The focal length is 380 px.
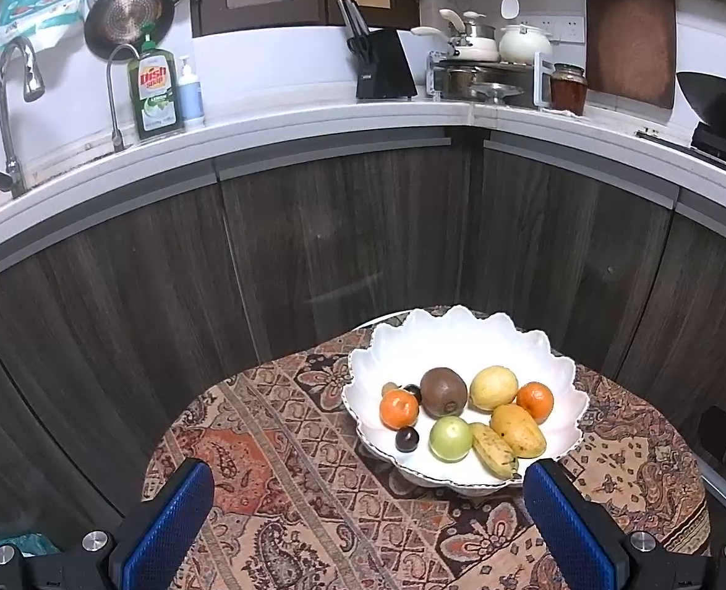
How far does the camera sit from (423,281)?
2.454ft

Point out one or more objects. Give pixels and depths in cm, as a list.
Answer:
- bowl [519,354]: 48.2 cm
- cloth [311,551]: 30.0 cm

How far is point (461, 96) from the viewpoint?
1040mm

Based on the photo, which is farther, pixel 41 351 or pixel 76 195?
pixel 41 351

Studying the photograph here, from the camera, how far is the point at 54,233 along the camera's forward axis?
1.178ft

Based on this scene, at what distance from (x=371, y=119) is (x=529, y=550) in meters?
0.574

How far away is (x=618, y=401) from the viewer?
430mm

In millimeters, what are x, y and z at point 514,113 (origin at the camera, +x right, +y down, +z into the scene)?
(234, -295, 521)

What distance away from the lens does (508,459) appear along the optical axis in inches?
13.13

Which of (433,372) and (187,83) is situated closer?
(433,372)

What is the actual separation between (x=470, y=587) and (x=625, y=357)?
1.387ft

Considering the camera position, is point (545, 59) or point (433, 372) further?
point (545, 59)

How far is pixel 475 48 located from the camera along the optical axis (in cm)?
95.2

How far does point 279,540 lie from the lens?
1.016ft

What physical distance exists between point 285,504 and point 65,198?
0.438 metres

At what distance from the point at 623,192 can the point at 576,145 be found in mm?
92

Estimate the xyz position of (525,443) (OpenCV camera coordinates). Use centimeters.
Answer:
(17.7, 15.5, 36.0)

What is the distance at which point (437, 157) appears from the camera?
0.634 metres
